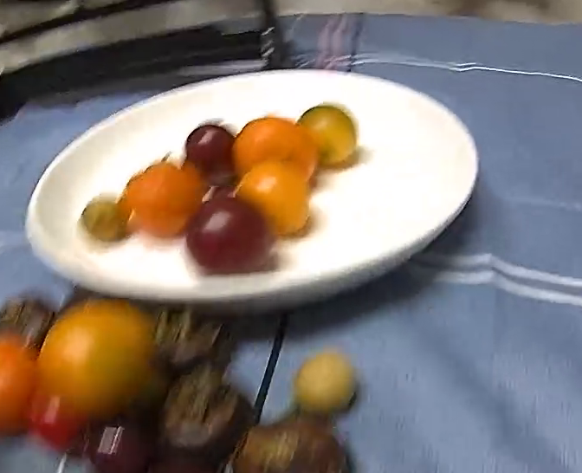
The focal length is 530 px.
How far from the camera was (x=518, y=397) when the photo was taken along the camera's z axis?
0.618ft

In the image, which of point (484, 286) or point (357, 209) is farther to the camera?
point (357, 209)

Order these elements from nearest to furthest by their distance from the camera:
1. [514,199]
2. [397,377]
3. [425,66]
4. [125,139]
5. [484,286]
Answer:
[397,377] → [484,286] → [514,199] → [125,139] → [425,66]

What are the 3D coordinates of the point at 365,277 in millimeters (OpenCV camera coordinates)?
(30, 16, 217)

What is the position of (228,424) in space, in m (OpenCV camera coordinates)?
(-0.020, 0.063, 0.172)

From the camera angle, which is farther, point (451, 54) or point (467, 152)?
point (451, 54)

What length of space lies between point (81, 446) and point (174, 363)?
0.163ft

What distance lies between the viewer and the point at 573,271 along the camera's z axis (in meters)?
0.245

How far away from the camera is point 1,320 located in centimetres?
22.5

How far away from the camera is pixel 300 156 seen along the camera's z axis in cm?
28.7

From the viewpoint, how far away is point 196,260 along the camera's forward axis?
0.233 meters

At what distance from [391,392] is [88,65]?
437mm

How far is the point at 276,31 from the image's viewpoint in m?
0.444

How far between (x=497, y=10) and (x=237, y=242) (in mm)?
1041

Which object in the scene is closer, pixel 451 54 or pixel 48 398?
pixel 48 398

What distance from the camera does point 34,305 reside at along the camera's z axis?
0.755ft

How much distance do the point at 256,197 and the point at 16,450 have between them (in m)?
0.159

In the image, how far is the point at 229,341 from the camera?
21.4cm

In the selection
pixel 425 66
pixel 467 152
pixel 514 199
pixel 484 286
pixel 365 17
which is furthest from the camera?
pixel 365 17

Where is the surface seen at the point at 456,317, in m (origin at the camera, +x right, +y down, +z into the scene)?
(0.074, 0.032, 0.226)

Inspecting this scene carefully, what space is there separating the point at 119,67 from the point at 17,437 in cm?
39.2

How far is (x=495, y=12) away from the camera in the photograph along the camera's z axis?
1012mm

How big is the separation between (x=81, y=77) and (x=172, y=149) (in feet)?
0.650
